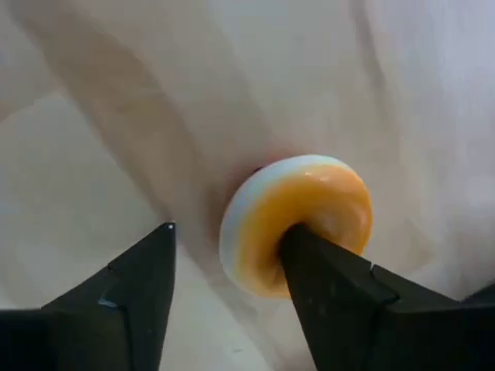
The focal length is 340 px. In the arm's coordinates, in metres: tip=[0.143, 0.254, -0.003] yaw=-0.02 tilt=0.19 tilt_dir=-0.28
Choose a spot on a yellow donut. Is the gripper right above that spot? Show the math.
Yellow donut: at (307, 191)
Going straight down, the gripper lands at: (236, 239)
Gap right in the image ≈ 0.019 m
Gap up in the image ≈ 0.018 m
Image right, in the arm's axes = (cos(yaw), sin(yaw)) = (cos(-0.02), sin(-0.02)) = (1.000, -0.020)
Image up, in the arm's axes = (-sin(yaw), cos(yaw)) = (0.020, 1.000)
Move = gap right · image right + gap up · image up = 0.019 · (1.000, -0.020) + 0.018 · (0.020, 1.000) = (0.019, 0.018) m
Goal = tip + move = (0.143, 0.254) + (0.019, 0.018) = (0.162, 0.272) m
Length of the move = √(0.019² + 0.018²) = 0.026 m
Lined up (within 0.02 m)? 0.026 ≥ 0.02, so no
